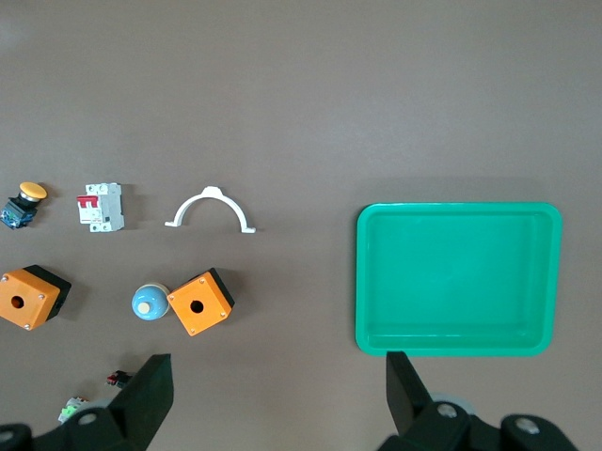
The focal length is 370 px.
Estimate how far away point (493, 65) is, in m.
0.581
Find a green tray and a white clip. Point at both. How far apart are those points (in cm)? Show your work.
Green tray: at (456, 277), depth ≈ 63.1 cm
White clip: at (212, 192), depth ≈ 61.0 cm
Difference across the image ≈ 44.4 cm
Depth difference = 63.1 - 61.0 = 2.1 cm
Straight-line distance = √(difference across the image² + depth difference²) = √(44.4² + 2.1²) = 44.4 cm
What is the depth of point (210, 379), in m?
0.672
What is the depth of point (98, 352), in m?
0.671
